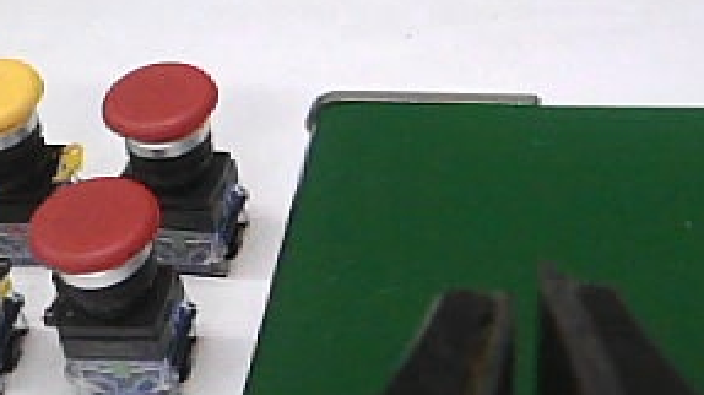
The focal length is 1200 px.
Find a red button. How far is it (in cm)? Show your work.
Location: (94, 226)
Edges: (30, 225), (158, 225)
Size in the image = 158 − 30 = 128 px
Actual size ≈ 3.7 cm
Distance from the camera = focal length × actual size / size in the image = 1200 × 3.7 / 128 = 34.7 cm
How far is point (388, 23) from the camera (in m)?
0.565
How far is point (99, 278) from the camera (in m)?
0.358
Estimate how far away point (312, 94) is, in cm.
52.5
